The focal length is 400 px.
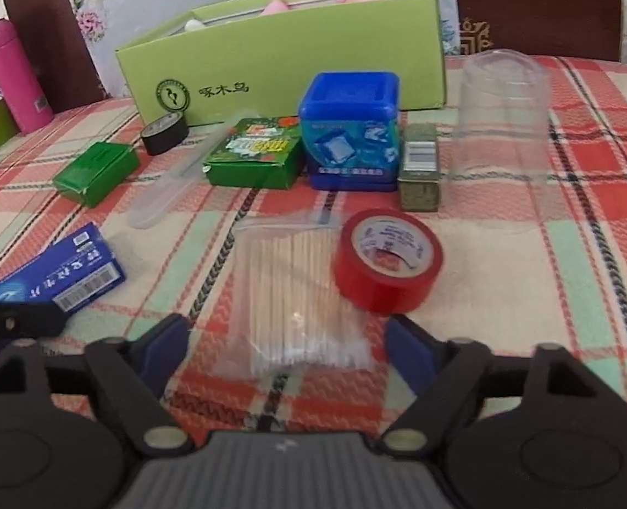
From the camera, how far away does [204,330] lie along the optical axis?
182 millimetres

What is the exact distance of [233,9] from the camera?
0.403 meters

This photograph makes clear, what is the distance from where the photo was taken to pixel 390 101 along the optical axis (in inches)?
7.99

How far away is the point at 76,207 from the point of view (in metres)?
0.294

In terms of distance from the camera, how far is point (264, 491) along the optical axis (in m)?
0.048

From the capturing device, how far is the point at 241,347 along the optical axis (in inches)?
6.80

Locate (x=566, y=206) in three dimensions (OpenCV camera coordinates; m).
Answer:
(0.146, -0.025, 0.202)

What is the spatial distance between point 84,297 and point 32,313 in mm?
39

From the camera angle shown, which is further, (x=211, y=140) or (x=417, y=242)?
(x=211, y=140)

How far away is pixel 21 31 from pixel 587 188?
29.87 inches

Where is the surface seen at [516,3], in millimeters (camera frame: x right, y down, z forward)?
(224, -261, 336)

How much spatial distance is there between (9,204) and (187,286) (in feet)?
0.897

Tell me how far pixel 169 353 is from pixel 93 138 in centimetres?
37.2

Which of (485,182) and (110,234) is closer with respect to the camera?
(485,182)

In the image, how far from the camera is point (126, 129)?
1.256 feet

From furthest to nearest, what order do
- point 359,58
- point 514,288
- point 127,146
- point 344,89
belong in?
point 127,146
point 359,58
point 344,89
point 514,288

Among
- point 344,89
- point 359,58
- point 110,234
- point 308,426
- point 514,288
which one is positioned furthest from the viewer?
point 359,58

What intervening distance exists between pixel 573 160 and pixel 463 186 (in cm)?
8.8

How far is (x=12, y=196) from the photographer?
0.334m

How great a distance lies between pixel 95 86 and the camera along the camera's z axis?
512 mm

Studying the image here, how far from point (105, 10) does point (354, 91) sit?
426 mm

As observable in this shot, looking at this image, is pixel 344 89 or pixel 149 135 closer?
pixel 344 89

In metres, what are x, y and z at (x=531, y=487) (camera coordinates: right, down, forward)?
(0.031, 0.033, 0.044)
